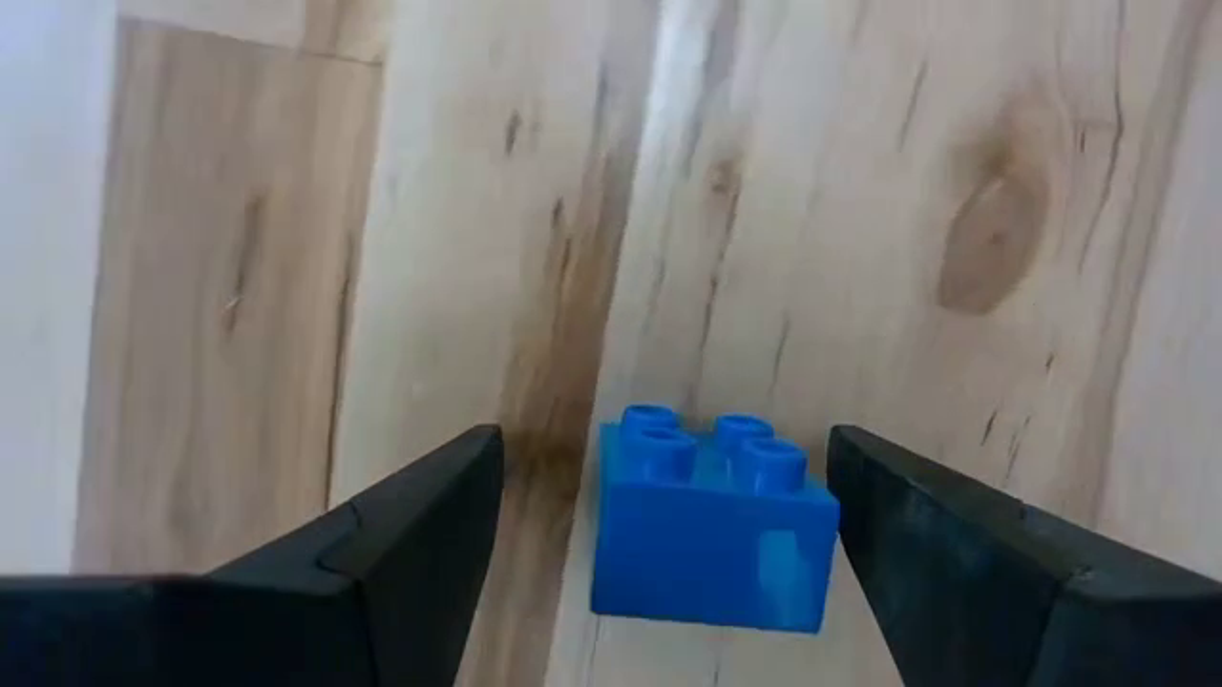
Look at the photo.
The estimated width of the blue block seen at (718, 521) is 2.9 cm.
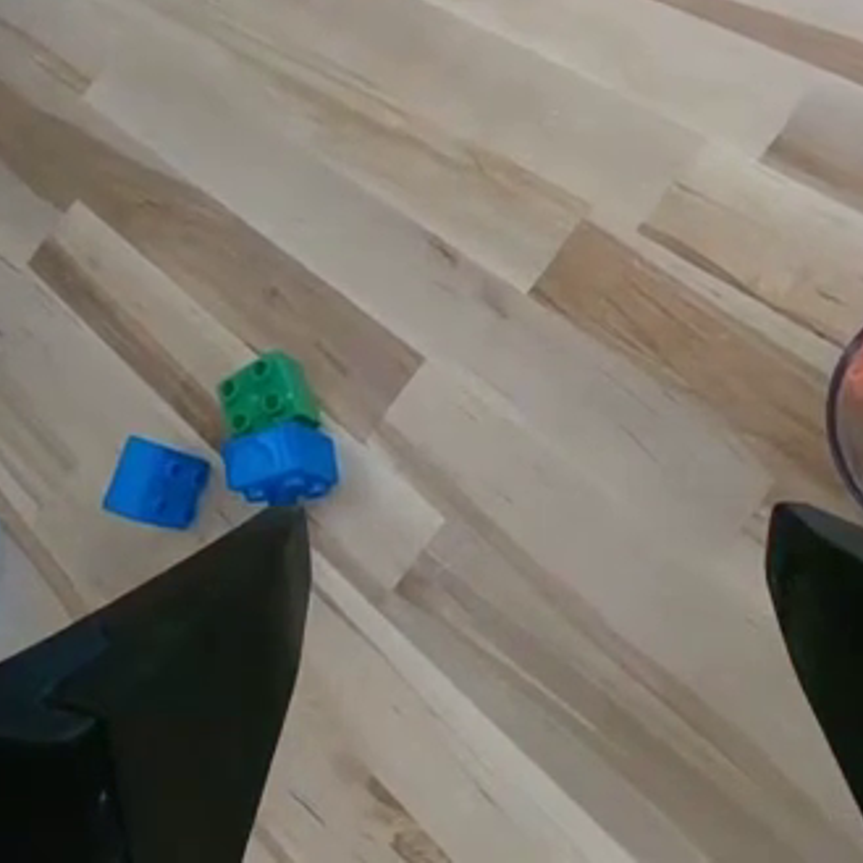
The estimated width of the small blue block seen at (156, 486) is 3.5 cm.
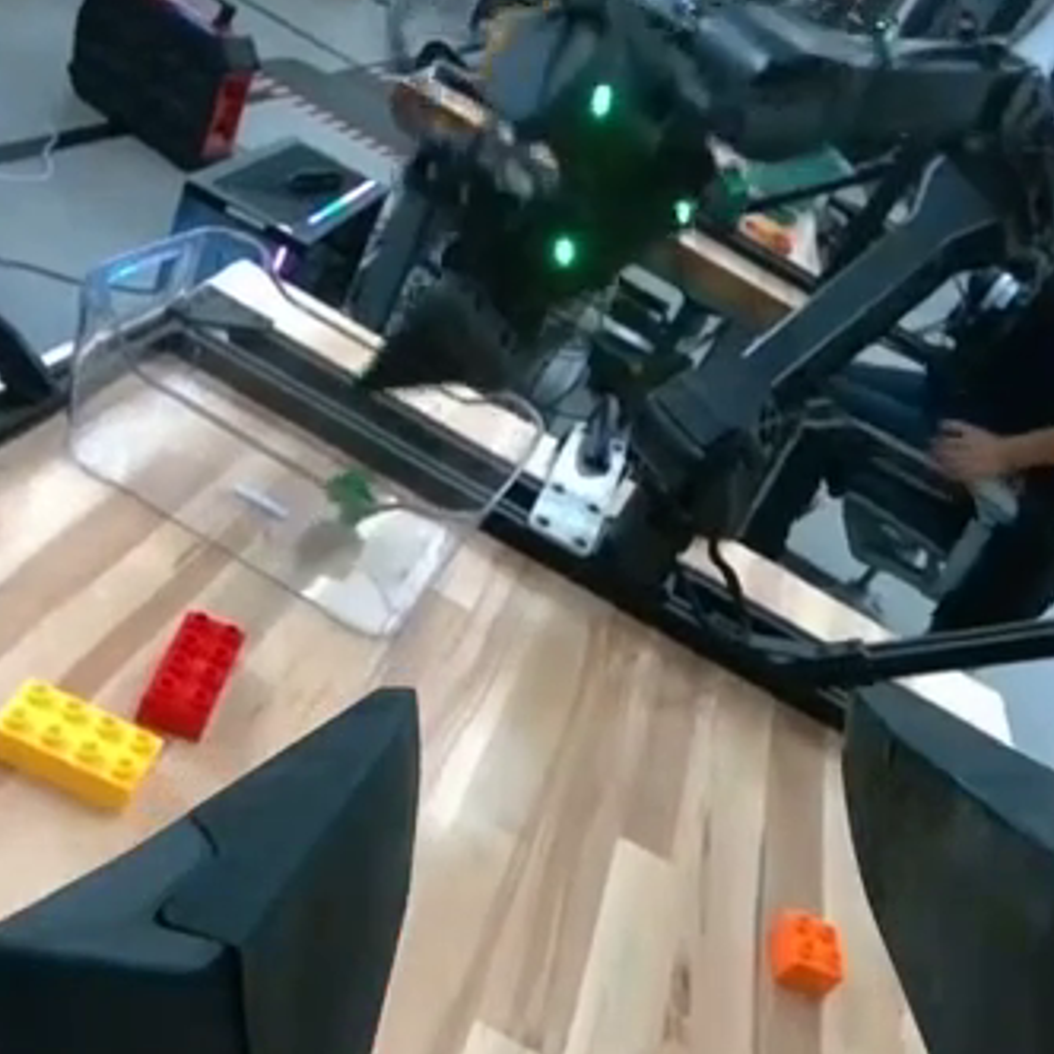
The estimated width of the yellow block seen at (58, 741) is 3.6 cm.
